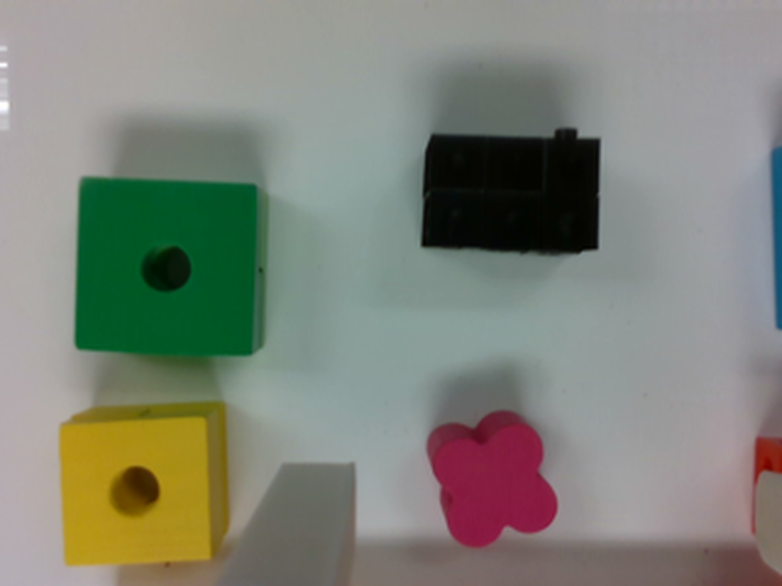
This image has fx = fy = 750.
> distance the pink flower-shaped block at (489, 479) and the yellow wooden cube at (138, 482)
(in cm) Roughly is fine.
13
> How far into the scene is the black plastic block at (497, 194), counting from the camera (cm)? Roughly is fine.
25
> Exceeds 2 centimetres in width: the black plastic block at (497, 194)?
Yes
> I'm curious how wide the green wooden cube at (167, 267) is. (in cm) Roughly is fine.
6
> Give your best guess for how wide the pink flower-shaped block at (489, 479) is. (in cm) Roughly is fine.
4
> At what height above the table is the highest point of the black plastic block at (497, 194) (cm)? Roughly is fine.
4
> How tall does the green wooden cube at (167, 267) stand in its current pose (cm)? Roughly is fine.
3
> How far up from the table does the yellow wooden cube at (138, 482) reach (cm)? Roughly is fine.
3
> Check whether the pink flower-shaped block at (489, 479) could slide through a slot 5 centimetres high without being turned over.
Yes
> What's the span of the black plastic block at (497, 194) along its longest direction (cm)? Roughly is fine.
6
